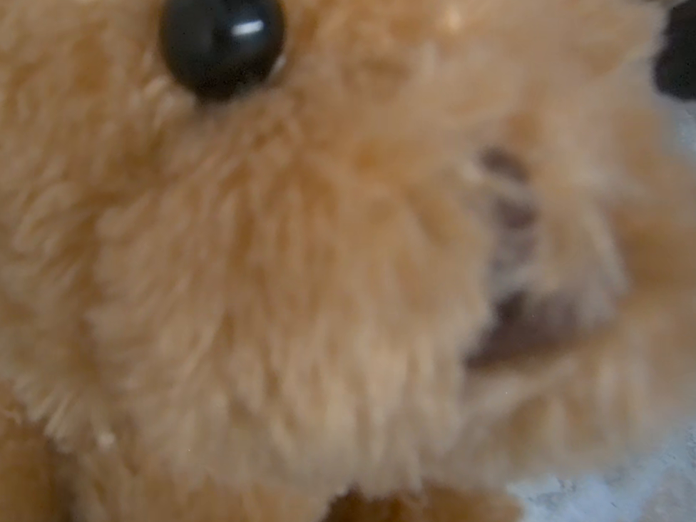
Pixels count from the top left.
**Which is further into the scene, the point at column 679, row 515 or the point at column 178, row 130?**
the point at column 679, row 515

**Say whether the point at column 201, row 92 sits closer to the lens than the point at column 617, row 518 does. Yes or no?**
yes

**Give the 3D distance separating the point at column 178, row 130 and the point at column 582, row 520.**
22.8 cm

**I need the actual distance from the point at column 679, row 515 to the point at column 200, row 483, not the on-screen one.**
25.1 cm

